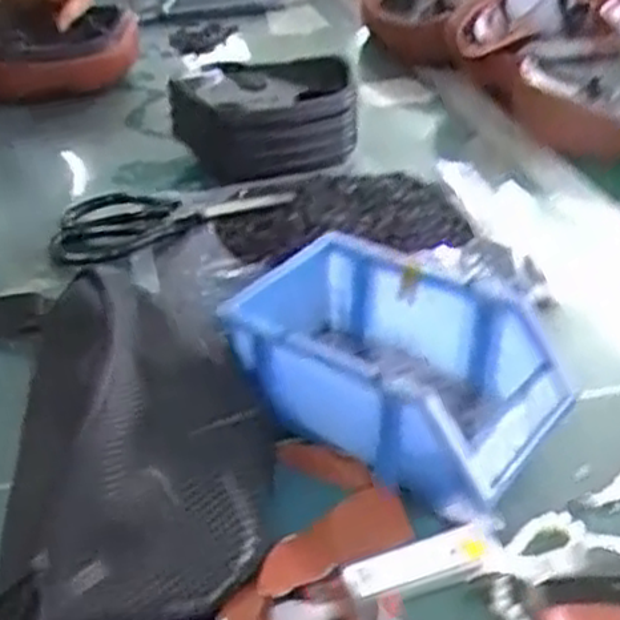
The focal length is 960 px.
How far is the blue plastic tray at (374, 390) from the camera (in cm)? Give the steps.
Opposite edges: (249, 284), (537, 447)
Physical size ≈ 19.3 cm
Size in pixels = √((537 - 249)² + (447 - 284)²) = 331 px
Depth = focal length × physical size / size in pixels = 960 × 19.3 / 331 = 56.0 cm
